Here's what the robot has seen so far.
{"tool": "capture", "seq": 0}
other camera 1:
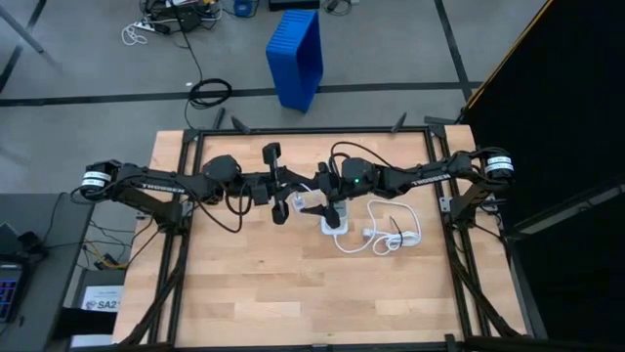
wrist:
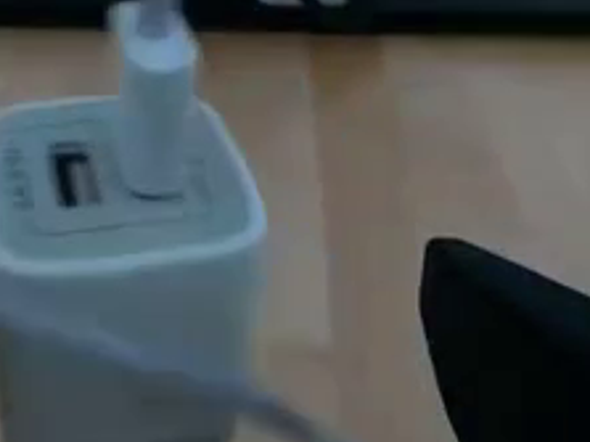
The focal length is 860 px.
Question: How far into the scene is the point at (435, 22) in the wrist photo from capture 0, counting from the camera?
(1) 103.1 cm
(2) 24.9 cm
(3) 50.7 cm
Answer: 3

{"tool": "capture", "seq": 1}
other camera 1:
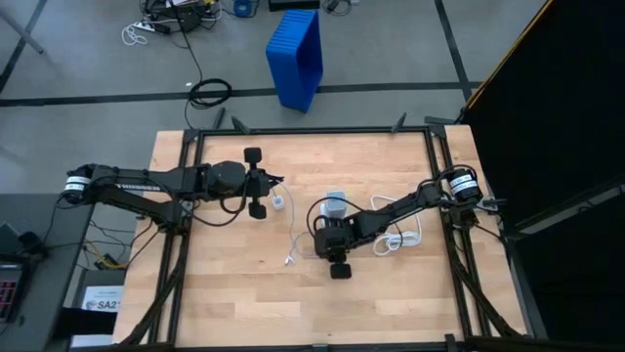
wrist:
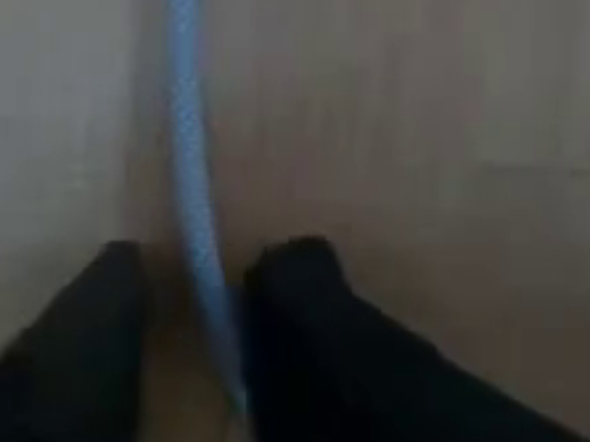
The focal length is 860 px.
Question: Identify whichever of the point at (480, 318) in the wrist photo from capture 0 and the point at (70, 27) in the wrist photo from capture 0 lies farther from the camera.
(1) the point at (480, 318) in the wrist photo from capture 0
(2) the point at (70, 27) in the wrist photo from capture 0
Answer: 2

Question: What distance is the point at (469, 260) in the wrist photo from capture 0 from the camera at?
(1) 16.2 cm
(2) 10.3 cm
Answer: 2

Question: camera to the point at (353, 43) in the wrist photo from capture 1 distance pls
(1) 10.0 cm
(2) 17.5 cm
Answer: 1

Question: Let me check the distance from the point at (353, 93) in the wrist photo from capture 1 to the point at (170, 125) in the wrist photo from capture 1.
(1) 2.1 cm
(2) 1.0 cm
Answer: 1

